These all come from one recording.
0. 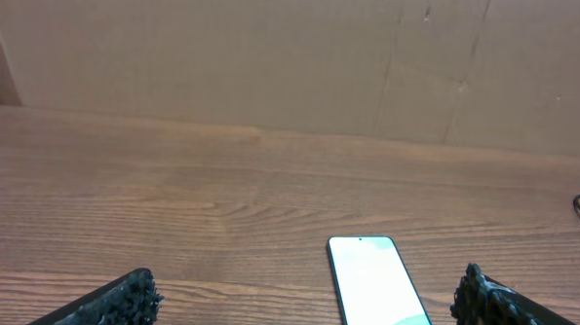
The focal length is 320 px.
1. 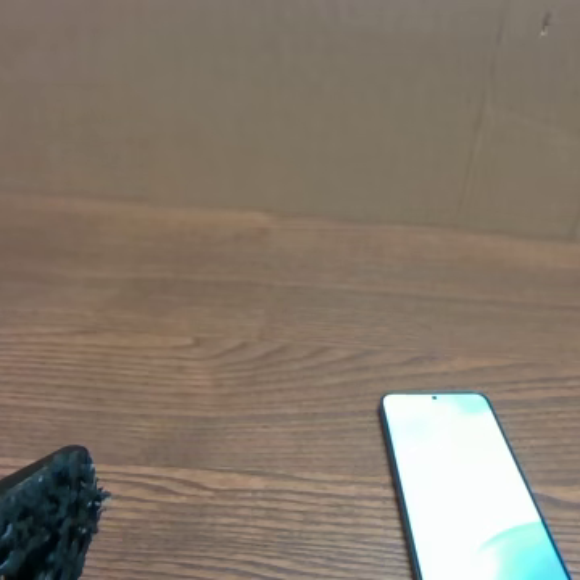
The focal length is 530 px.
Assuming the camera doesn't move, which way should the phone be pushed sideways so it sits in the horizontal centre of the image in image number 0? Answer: Left
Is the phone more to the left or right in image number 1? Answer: Right
